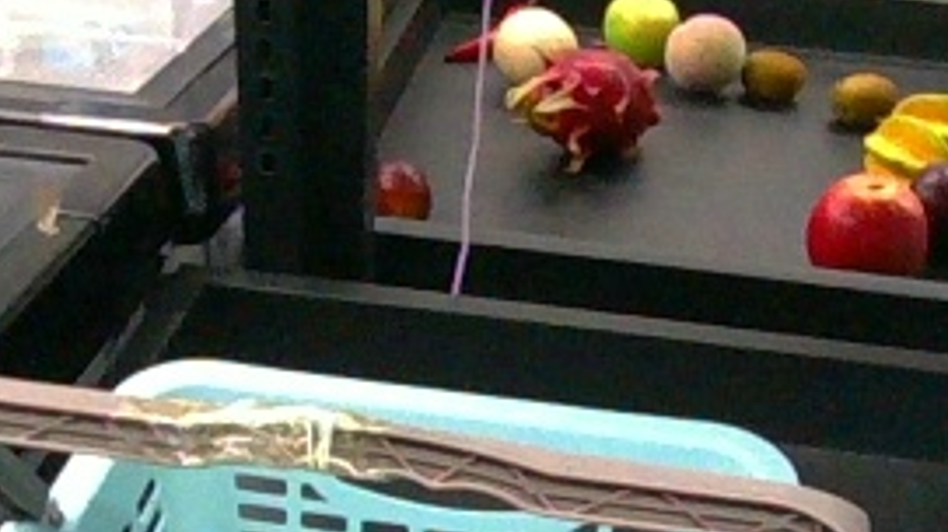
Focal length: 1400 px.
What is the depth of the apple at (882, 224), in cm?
111.8
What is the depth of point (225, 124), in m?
0.968
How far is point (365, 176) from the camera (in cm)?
97.0
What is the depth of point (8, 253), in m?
0.788
